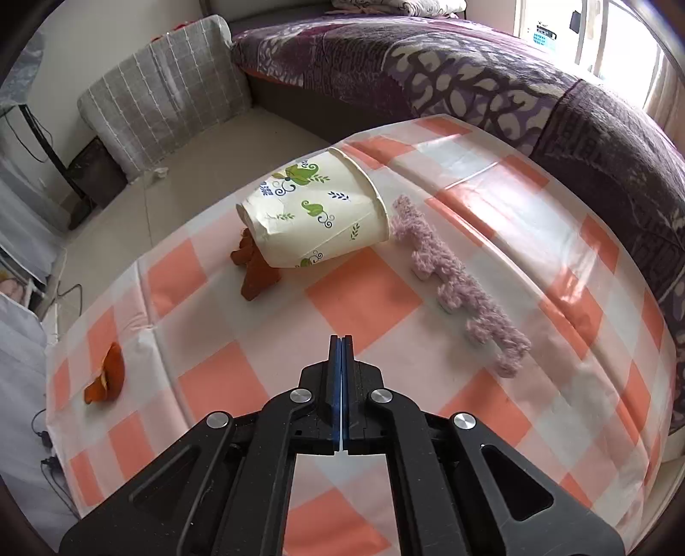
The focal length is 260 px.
The actual distance between the spot at pixel column 351, row 363 and the crushed paper cup located at column 317, row 213 is close to 9 cm.
As for the crushed paper cup located at column 317, row 213 and the spot at pixel column 351, row 363, the farther away is the crushed paper cup located at column 317, row 213.
A string stretched from the spot at pixel column 425, row 364 to the spot at pixel column 347, row 295 would measure 6 cm.
From the lens, the spot at pixel column 436, row 422 is about 7 cm away.
The distance of the spot at pixel column 468, row 77 from the spot at pixel column 436, row 422 is about 40 cm.
The spot at pixel column 347, row 295 appears at a camera distance of 17 cm.
The estimated depth of the spot at pixel column 425, row 364 from the camera is 14 cm.
Of the spot at pixel column 334, row 423 and the spot at pixel column 493, row 109, the one sitting further away is the spot at pixel column 493, row 109.
